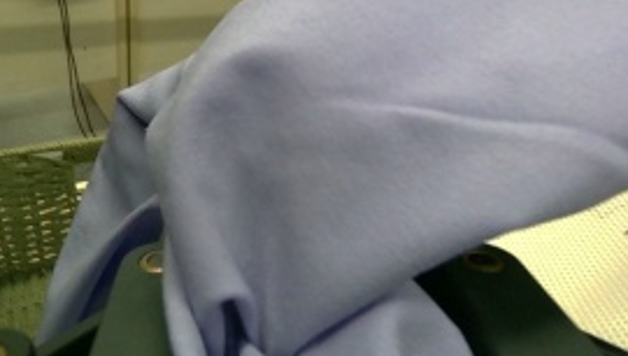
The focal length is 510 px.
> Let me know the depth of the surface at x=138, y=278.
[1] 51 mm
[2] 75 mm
2
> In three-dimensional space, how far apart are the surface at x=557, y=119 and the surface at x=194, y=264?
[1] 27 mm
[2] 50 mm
2
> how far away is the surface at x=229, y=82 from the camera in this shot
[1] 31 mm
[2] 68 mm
2
